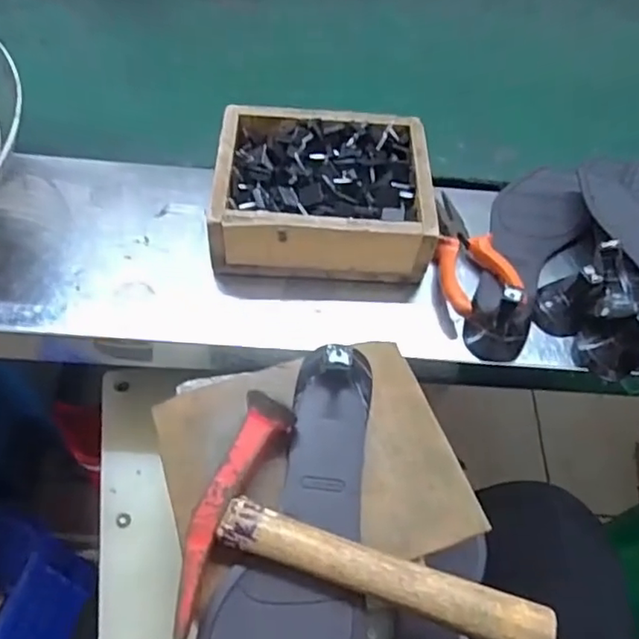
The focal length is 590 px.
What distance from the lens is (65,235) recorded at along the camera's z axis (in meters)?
0.513

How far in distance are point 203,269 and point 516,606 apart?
343 mm

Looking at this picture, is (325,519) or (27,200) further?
(27,200)

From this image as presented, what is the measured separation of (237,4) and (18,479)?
88.1 centimetres

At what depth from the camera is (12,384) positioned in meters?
1.061

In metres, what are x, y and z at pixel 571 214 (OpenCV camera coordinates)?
(0.236, -0.098, 0.557)

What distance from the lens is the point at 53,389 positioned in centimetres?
110.6

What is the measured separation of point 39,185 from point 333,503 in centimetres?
39.2

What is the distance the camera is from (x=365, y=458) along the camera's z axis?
38.6cm

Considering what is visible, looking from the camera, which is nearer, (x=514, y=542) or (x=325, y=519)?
(x=325, y=519)

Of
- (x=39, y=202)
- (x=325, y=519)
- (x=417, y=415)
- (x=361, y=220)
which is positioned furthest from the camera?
(x=39, y=202)

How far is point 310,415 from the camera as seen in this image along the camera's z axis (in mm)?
400

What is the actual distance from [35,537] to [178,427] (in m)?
0.634

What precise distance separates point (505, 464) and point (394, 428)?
0.881 meters

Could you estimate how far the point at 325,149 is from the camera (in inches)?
20.60

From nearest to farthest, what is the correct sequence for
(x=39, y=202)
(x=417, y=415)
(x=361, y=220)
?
(x=417, y=415)
(x=361, y=220)
(x=39, y=202)

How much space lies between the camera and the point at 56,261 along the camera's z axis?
0.500 metres

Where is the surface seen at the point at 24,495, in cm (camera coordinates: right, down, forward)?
(-53.8, 32.1, 108.3)

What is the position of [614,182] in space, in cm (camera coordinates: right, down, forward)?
(28.8, -13.4, 58.2)

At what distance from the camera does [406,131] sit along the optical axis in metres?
0.541

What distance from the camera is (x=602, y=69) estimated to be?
78.8 cm

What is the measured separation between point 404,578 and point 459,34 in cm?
75.2

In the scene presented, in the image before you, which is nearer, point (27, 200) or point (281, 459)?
point (281, 459)
